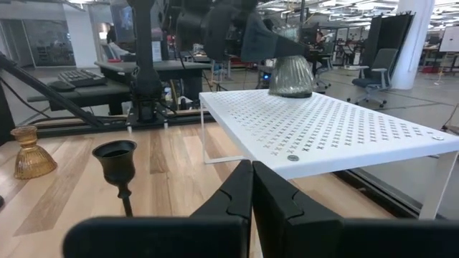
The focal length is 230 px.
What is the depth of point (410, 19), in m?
3.593
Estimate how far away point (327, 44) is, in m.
3.745
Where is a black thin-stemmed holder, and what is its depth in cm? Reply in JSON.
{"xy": [118, 172], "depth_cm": 18.2}
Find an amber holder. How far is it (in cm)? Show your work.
Location: (31, 152)
Opposite edges: (32, 125), (36, 177)
Apparent span = √((36 − 32)² + (177 − 125)²) = 52 px
Actual span ≈ 10.1 cm
Distance from the camera = focal length × actual span ÷ apparent span = 230 × 10.1 ÷ 52 = 44.7 cm
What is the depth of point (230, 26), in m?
0.279
